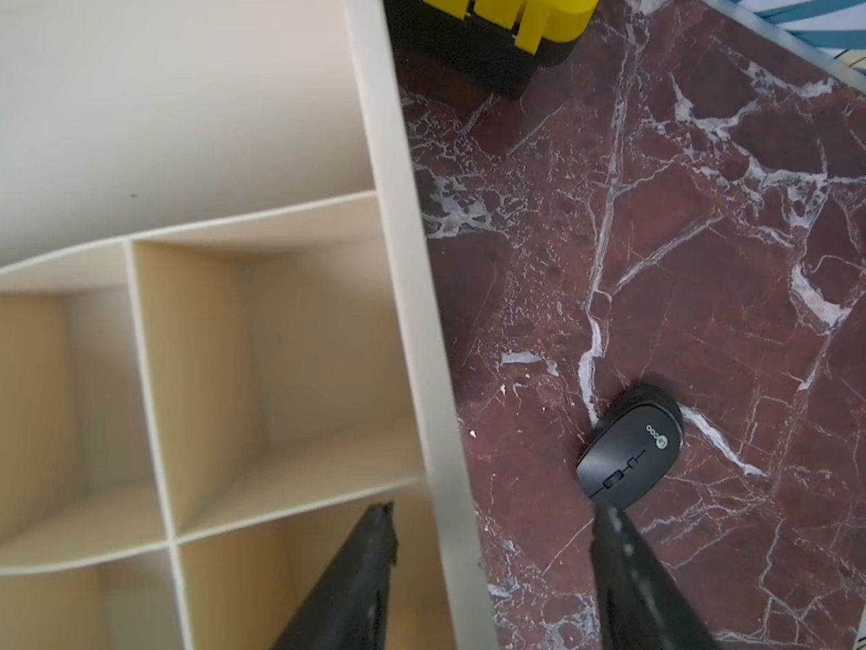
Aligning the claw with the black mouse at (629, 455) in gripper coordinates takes 106 mm right and 200 mm down.
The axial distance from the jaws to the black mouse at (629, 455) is 200 mm.
